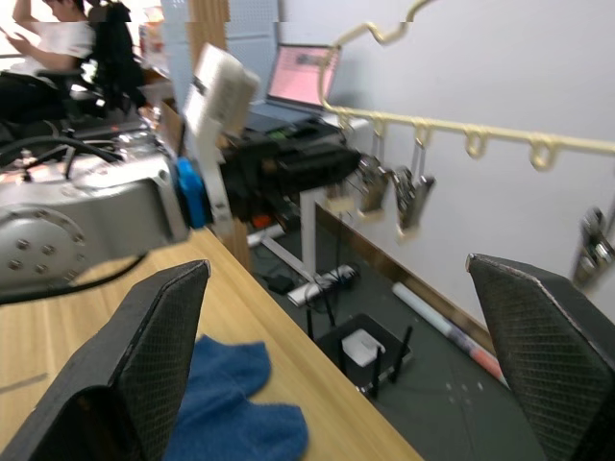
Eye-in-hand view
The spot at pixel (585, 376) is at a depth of 6.2 centimetres.
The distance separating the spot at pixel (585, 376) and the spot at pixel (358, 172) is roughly 25.2 centimetres.
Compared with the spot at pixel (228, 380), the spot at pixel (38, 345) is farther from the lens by 7.0 centimetres.
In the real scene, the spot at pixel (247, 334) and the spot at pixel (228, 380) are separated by 6.9 centimetres, point to point.
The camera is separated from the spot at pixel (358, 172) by 30.4 centimetres.
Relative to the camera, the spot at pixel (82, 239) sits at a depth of 21.4 centimetres.
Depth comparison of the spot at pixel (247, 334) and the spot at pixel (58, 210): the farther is the spot at pixel (247, 334).
